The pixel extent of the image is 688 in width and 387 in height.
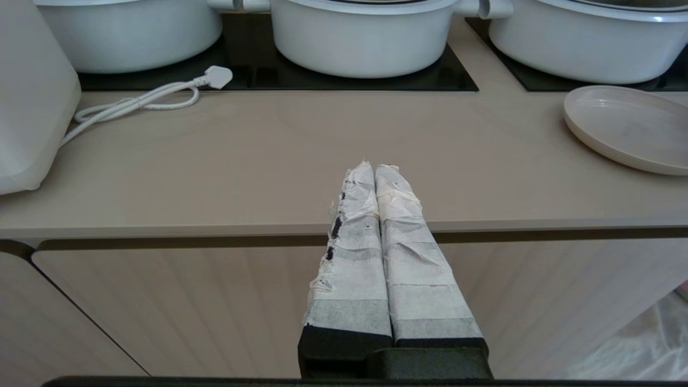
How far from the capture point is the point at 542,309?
518mm

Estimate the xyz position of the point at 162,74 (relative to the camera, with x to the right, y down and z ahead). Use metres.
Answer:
(-0.298, -0.199, 0.558)

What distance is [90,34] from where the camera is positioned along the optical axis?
50.1cm

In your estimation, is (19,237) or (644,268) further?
(644,268)

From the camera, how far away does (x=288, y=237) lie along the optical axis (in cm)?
37.8

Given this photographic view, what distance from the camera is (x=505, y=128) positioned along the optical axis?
492 mm

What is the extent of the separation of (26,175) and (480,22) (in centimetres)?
84.0

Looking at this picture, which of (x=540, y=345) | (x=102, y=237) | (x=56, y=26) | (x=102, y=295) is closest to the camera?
(x=102, y=237)

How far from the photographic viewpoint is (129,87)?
53.2 cm

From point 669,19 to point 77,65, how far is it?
87.9 cm

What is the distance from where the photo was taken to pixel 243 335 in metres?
0.533

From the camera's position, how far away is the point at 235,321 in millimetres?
500

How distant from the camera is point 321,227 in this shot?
1.199 ft

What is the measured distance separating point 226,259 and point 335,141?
0.199 metres

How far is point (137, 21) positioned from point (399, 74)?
1.315ft

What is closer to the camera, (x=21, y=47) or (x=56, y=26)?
(x=21, y=47)

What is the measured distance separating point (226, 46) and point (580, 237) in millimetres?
637

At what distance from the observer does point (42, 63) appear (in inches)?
15.85

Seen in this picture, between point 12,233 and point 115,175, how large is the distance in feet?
0.361

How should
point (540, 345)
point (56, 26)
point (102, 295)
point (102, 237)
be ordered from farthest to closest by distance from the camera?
point (540, 345)
point (56, 26)
point (102, 295)
point (102, 237)

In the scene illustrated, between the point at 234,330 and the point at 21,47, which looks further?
the point at 234,330

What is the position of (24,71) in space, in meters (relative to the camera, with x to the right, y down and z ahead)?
(-0.342, -0.135, 0.366)

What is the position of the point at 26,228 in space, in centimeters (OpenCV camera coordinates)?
(-33.0, 3.1, 35.5)
